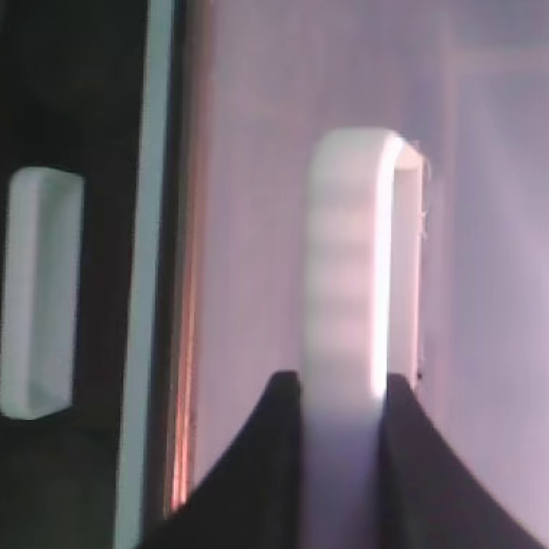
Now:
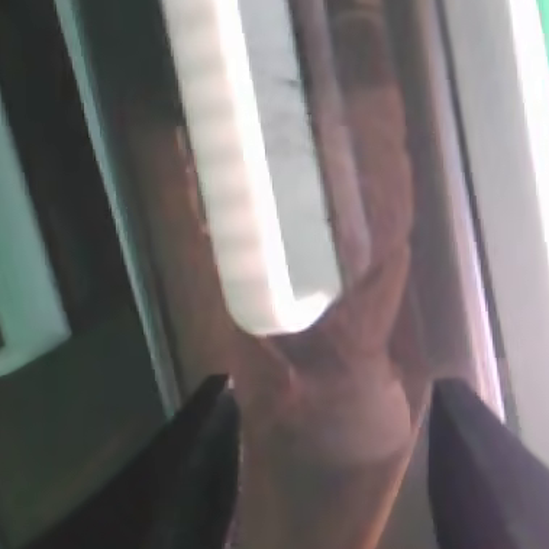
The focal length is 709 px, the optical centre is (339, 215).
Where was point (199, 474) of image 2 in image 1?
on the gripper
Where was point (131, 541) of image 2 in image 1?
on the gripper
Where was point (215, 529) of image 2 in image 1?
on the gripper
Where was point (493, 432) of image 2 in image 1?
on the gripper
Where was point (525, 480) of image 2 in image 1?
on the gripper
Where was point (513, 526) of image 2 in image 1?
on the gripper
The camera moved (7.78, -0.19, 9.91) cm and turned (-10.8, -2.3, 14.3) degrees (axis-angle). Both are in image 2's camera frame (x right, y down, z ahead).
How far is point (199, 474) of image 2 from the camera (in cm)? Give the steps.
In image 1: it moves with the camera, so can't triangulate
Depth by eye ≈ 8.6 cm
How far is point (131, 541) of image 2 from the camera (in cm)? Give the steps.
In image 1: it moves with the camera, so can't triangulate
Depth by eye ≈ 7.0 cm
